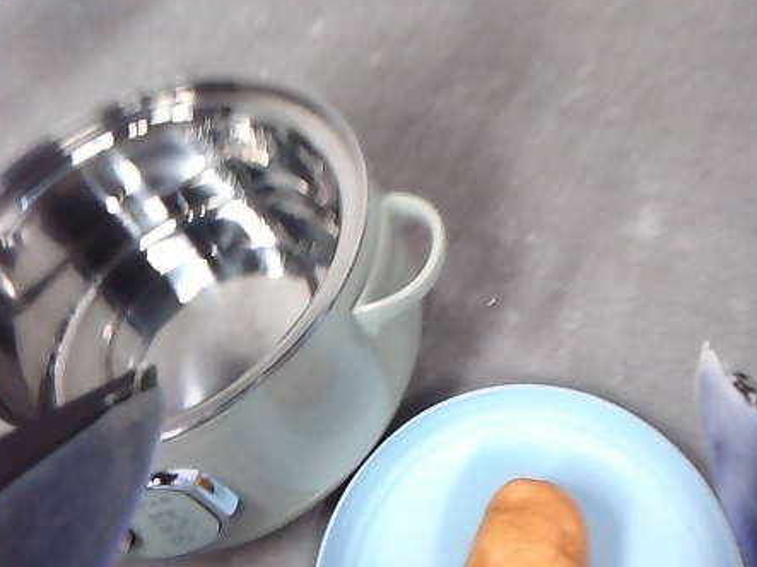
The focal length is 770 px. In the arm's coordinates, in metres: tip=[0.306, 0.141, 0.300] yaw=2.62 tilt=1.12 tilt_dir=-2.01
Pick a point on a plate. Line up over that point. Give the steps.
Plate: at (390, 549)
Where the gripper would land: below the image
Gap right in the image ≈ -0.066 m
Gap up in the image ≈ 0.077 m
Image right, in the arm's axes = (cos(yaw), sin(yaw)) = (cos(2.62), sin(2.62)) = (-0.867, 0.498)
Image up, in the arm's axes = (-sin(yaw), cos(yaw)) = (-0.498, -0.867)
Move = gap right * image right + gap up * image up = -0.066 * (-0.867, 0.498) + 0.077 * (-0.498, -0.867) = (0.019, -0.100) m
Goal = tip + move = (0.306, 0.141) + (0.019, -0.100) = (0.325, 0.041) m
Distance to move = sqrt(0.019^2 + (-0.100)^2) = 0.102 m
Lined up before the move (within 0.02 m)? 0.102 >= 0.02, so no
